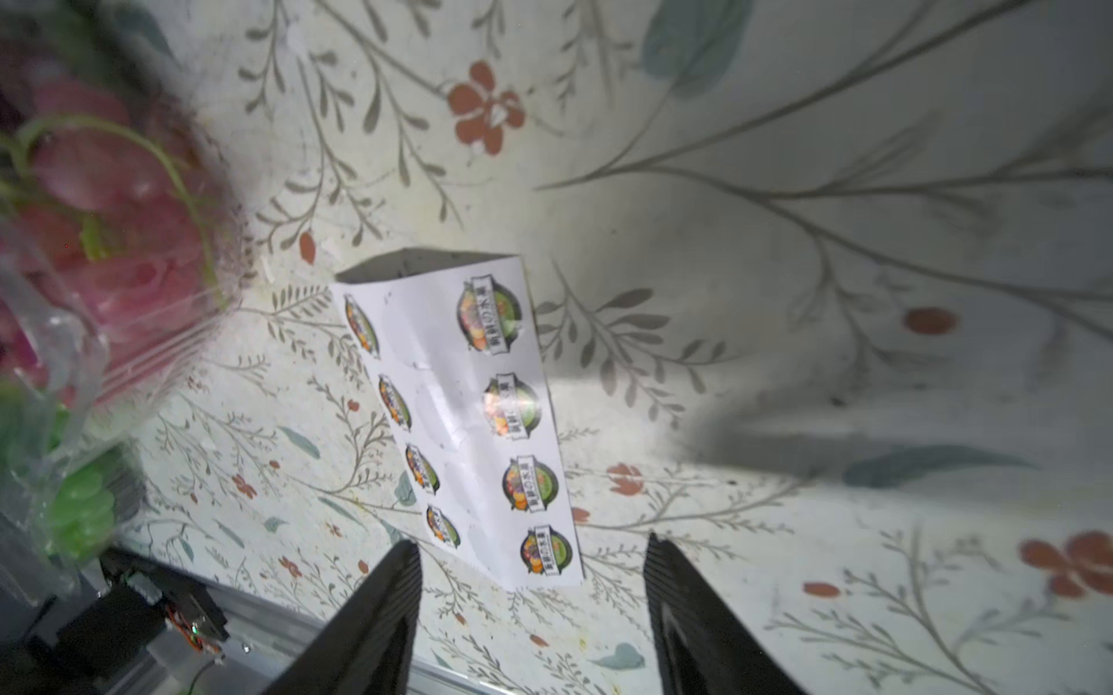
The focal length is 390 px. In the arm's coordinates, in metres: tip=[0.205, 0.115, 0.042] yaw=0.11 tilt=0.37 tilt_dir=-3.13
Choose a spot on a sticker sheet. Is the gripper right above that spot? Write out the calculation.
Sticker sheet: pixel (464, 421)
Where the gripper would land: (582, 466)
Error right in the picture ≈ -0.043 m
Error up in the picture ≈ 0.005 m
Picture right, in the arm's axes = (cos(yaw), sin(yaw)) = (cos(0.11), sin(0.11)) = (0.994, 0.110)
Picture up, in the arm's axes = (-sin(yaw), cos(yaw)) = (-0.110, 0.994)
Move = error right × picture right + error up × picture up = -0.043 × (0.994, 0.110) + 0.005 × (-0.110, 0.994) = (-0.043, 0.000) m
New position = tip + move = (0.205, 0.115) + (-0.043, 0.000) = (0.162, 0.115) m
Length of the move = √((-0.043)² + 0.000²) = 0.043 m
Lined up (within 0.02 m)? 0.043 ≥ 0.02, so no
